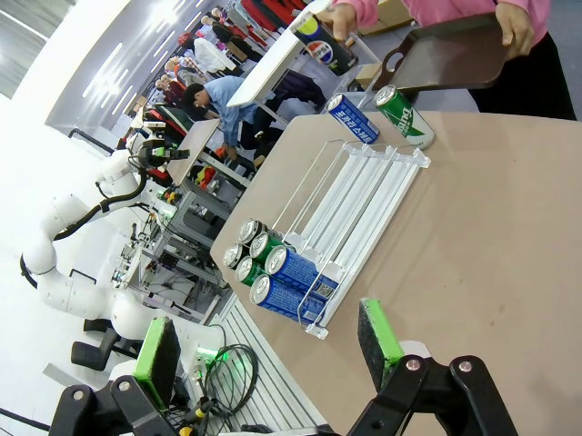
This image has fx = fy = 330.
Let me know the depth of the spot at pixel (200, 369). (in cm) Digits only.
99.9

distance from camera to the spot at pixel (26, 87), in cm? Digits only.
314.6

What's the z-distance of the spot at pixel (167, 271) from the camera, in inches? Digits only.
136.1

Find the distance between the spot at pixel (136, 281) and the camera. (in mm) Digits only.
2708

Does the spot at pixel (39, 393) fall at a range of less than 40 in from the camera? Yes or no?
No

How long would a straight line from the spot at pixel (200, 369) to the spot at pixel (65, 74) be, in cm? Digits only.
443.9

